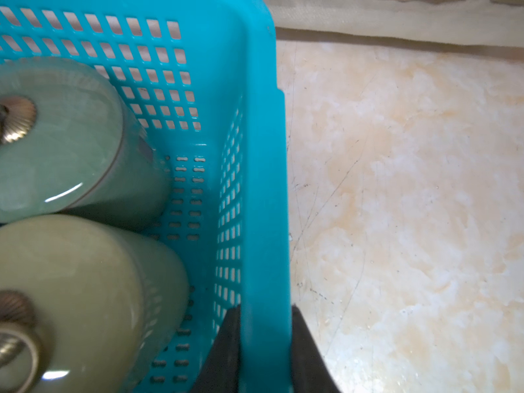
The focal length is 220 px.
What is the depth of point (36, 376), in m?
0.067
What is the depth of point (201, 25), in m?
0.117
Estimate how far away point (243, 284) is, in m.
0.073
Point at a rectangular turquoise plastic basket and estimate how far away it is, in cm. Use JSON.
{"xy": [185, 58], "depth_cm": 13.1}
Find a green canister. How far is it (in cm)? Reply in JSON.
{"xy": [47, 149], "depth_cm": 9.4}
